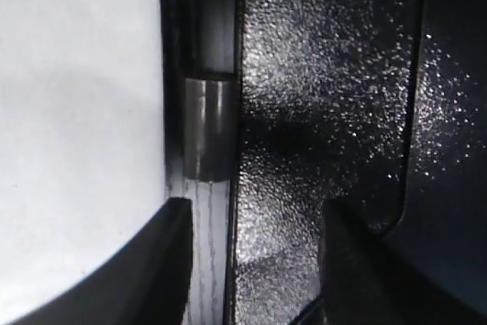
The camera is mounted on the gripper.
Width across the short grey cylinder, please. Use inches. Just the number.

0.7

how long is the thing, the short grey cylinder
Use inches. Just the number.

1.3

How much distance separates the camera from the short grey cylinder (inches)? Just the number.

5.8

